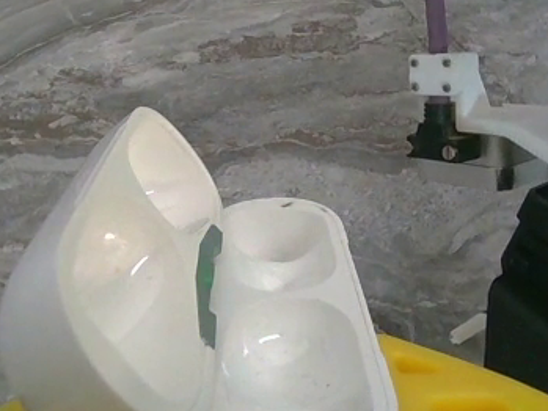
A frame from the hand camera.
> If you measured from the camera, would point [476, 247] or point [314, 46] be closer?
Point [476, 247].
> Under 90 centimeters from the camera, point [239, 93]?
Yes.
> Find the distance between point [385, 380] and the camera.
6 centimeters.
